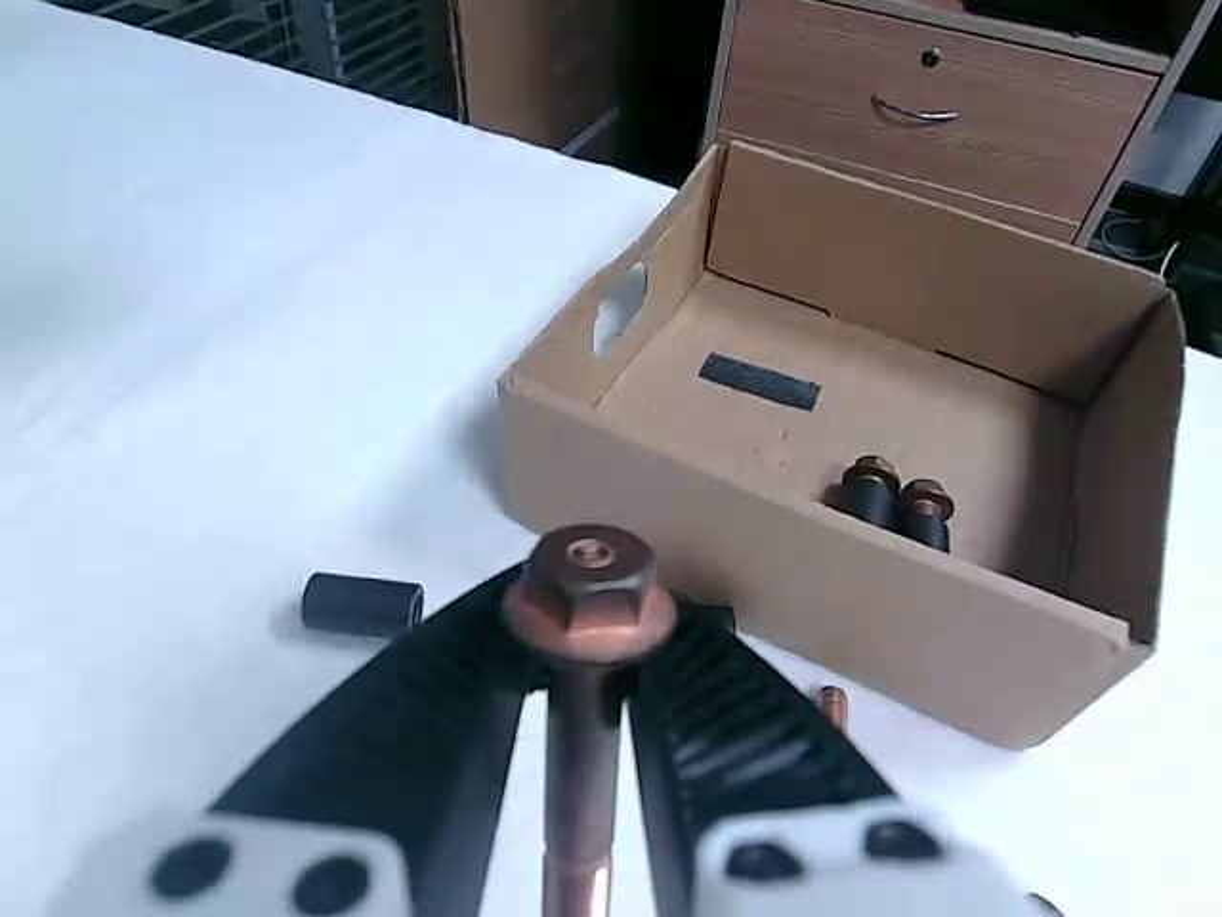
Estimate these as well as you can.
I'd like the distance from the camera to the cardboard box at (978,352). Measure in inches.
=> 14.8 in
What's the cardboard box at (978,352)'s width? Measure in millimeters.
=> 196 mm
